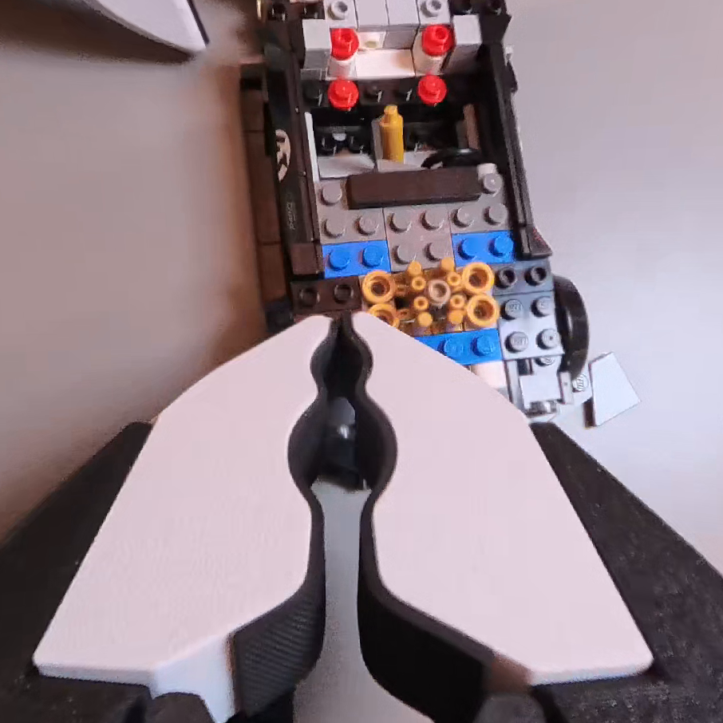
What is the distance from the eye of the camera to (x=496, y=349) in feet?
0.51

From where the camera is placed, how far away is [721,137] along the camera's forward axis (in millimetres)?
200

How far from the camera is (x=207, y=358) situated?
0.17 metres

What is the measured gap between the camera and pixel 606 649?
0.216ft

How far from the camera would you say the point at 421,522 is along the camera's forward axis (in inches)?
3.14

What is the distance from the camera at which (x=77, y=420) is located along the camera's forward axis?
16.2 centimetres

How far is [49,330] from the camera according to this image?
16.4cm

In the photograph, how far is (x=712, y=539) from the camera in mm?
180

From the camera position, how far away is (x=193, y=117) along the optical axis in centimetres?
17.8
